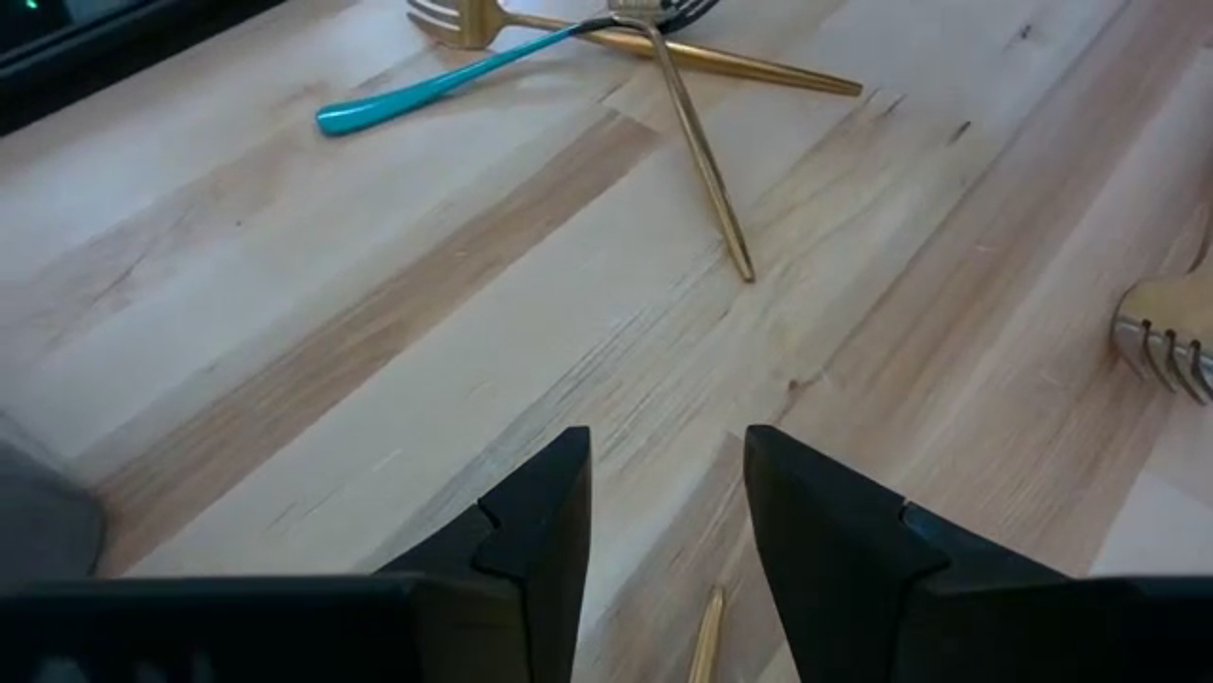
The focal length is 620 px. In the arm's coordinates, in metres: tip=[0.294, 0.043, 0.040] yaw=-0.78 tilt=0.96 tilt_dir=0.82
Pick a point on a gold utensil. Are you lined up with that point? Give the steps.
Gold utensil: at (1164, 312)
Spot straight below the gripper: (663, 545)
Gap right in the image: about 0.150 m
Gap up in the image: about 0.064 m
Image right, in the arm's axes = (cos(yaw), sin(yaw)) = (cos(-0.78), sin(-0.78)) = (0.711, -0.703)
Image up, in the arm's axes = (-sin(yaw), cos(yaw)) = (0.703, 0.711)
Move = gap right * image right + gap up * image up = 0.150 * (0.711, -0.703) + 0.064 * (0.703, 0.711) = (0.152, -0.060) m
New position = tip + move = (0.294, 0.043) + (0.152, -0.060) = (0.446, -0.017) m
Distance to move = sqrt(0.152^2 + (-0.060)^2) = 0.163 m
Lined up (within 0.02 m)? 0.163 >= 0.02, so no
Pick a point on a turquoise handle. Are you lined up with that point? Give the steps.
Turquoise handle: at (343, 116)
Spot straight below the gripper: (663, 545)
Gap right in the image: about -0.124 m
Gap up in the image: about 0.175 m
Image right, in the arm's axes = (cos(yaw), sin(yaw)) = (cos(-0.78), sin(-0.78)) = (0.711, -0.703)
Image up, in the arm's axes = (-sin(yaw), cos(yaw)) = (0.703, 0.711)
Move = gap right * image right + gap up * image up = -0.124 * (0.711, -0.703) + 0.175 * (0.703, 0.711) = (0.035, 0.212) m
New position = tip + move = (0.294, 0.043) + (0.035, 0.212) = (0.329, 0.255) m
Distance to move = sqrt(0.035^2 + 0.212^2) = 0.215 m
Lined up (within 0.02 m)? 0.215 >= 0.02, so no
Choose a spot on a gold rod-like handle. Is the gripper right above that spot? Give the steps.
Gold rod-like handle: at (709, 59)
Spot straight below the gripper: (663, 545)
Gap right in the image: about 0.029 m
Gap up in the image: about 0.200 m
Image right, in the arm's axes = (cos(yaw), sin(yaw)) = (cos(-0.78), sin(-0.78)) = (0.711, -0.703)
Image up, in the arm's axes = (-sin(yaw), cos(yaw)) = (0.703, 0.711)
Move = gap right * image right + gap up * image up = 0.029 * (0.711, -0.703) + 0.200 * (0.703, 0.711) = (0.161, 0.122) m
New position = tip + move = (0.294, 0.043) + (0.161, 0.122) = (0.455, 0.165) m
Distance to move = sqrt(0.161^2 + 0.122^2) = 0.202 m
Lined up (within 0.02 m)? 0.202 >= 0.02, so no
